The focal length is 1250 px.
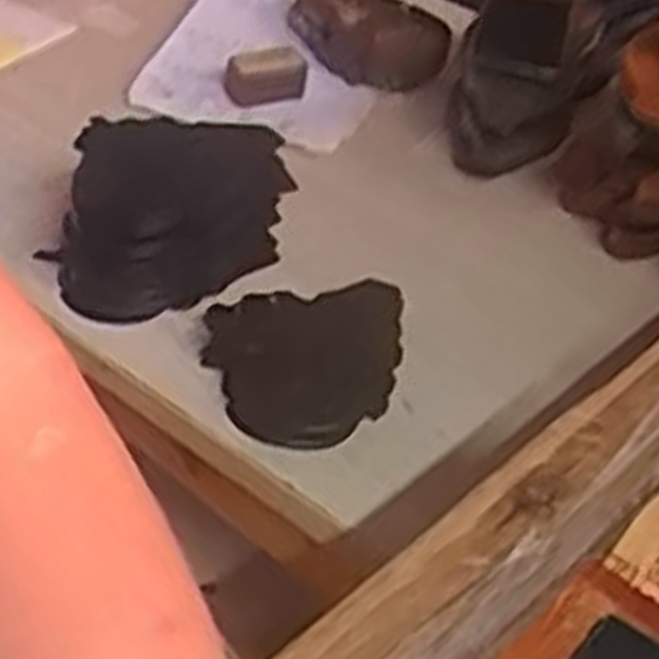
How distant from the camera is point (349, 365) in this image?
0.787 meters

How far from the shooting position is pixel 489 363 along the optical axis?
32.99 inches

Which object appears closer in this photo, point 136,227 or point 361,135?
point 136,227

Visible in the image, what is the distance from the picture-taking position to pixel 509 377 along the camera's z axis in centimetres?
83.4

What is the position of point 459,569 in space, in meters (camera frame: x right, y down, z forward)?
(0.043, 0.081, 0.432)

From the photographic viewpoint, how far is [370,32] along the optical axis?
45.86 inches

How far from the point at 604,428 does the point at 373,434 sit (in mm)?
302

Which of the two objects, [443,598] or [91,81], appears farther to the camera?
[91,81]

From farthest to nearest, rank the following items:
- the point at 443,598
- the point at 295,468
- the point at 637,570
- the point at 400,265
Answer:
the point at 400,265 > the point at 295,468 > the point at 637,570 > the point at 443,598

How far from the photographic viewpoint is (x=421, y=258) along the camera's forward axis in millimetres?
899

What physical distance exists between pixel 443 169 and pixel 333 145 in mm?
97

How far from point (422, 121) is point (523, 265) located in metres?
0.200

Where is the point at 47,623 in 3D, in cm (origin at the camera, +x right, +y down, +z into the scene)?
(-6.6, 6.9, 29.3)

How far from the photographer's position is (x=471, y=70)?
1040mm

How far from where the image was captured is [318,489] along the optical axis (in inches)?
29.13

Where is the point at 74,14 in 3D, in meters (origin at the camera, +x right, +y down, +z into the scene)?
(-0.247, -0.305, 1.178)

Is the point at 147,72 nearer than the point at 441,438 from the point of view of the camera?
No

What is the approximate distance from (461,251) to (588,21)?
296 millimetres

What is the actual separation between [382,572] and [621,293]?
0.571 m

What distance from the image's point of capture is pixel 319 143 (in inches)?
40.44

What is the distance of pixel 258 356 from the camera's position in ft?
2.596

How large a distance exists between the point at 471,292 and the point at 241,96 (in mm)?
306

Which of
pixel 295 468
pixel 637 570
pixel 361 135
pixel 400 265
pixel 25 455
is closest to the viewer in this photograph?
pixel 25 455
